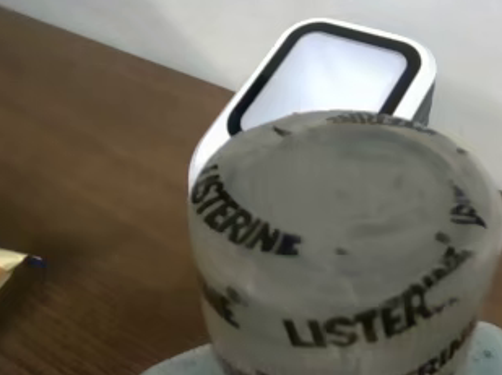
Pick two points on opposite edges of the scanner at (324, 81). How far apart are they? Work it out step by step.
Physical span ≈ 10.7 cm
Endpoints: (223, 108), (432, 53)
Apparent span = √((432 - 223)² + (108 - 53)²) = 216 px
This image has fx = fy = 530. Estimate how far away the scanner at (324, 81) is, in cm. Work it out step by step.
Depth = focal length · physical span / apparent span = 530 · 10.7 / 216 = 26.3 cm
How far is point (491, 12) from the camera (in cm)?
27.0
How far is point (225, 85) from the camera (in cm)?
41.7
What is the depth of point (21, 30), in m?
0.492
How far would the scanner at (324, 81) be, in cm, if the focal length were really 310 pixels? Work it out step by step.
Depth = focal length · physical span / apparent span = 310 · 10.7 / 216 = 15.4 cm
